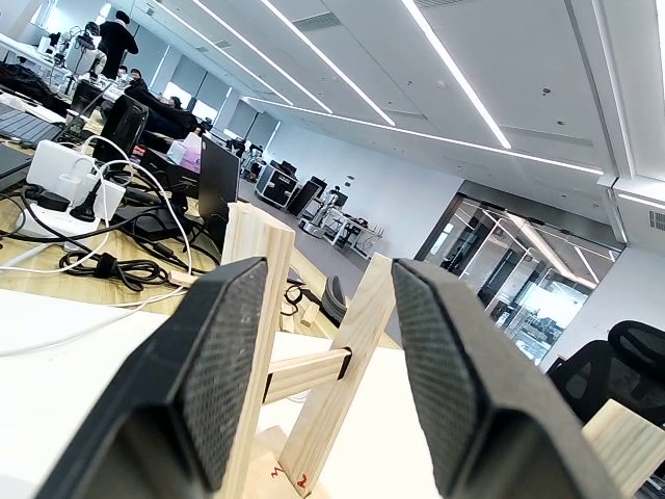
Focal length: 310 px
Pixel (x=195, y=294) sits 69 millimeters from the camera.
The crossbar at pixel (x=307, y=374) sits 217 millimeters from the camera.
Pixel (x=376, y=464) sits 398 millimeters from the camera.
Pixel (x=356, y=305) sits 271 millimeters from the camera.
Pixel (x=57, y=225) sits 474 millimeters from the camera.
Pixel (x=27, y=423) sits 233 millimeters from the camera.
